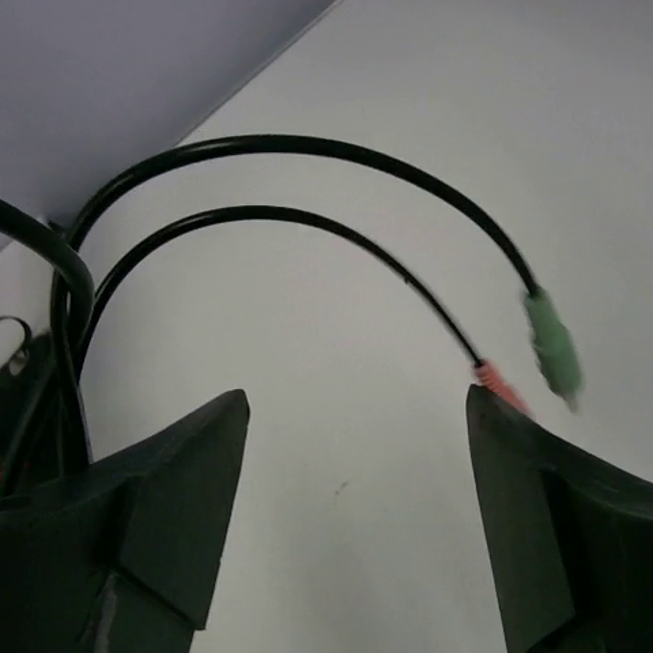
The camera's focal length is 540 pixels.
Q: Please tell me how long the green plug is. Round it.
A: 7 centimeters
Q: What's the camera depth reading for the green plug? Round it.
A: 31 centimeters
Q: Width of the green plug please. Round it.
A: 2 centimeters
